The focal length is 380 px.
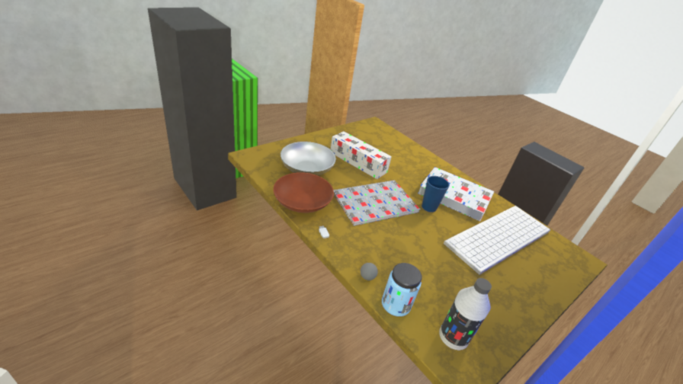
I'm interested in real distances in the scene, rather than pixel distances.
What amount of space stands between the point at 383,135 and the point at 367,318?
0.978 meters

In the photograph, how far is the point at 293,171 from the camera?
3.957 feet

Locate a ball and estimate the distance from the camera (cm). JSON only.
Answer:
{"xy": [369, 271], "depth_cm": 90.9}

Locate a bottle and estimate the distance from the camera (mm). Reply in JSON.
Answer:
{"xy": [466, 315], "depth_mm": 751}

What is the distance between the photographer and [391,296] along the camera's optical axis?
83.3cm

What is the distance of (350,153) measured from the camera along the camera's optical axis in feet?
4.352

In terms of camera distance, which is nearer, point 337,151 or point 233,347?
point 337,151

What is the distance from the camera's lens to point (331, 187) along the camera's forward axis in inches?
45.13

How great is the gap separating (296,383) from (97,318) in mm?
977

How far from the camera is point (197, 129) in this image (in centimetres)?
209.7

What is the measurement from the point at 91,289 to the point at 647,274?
7.140ft

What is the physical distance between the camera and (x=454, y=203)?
47.61 inches

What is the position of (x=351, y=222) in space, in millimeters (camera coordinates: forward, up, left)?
(1100, -88, -28)

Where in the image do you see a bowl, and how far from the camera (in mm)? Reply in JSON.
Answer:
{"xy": [308, 158], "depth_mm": 1328}

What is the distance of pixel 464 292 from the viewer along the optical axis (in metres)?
0.762

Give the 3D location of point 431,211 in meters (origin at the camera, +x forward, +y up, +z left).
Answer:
(1.188, -0.061, -0.285)

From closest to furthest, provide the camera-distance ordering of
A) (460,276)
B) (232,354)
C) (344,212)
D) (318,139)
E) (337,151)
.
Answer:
(460,276) < (344,212) < (337,151) < (318,139) < (232,354)

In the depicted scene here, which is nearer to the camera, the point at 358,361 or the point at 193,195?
the point at 358,361

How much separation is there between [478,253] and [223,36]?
1611mm

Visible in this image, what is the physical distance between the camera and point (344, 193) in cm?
118.4
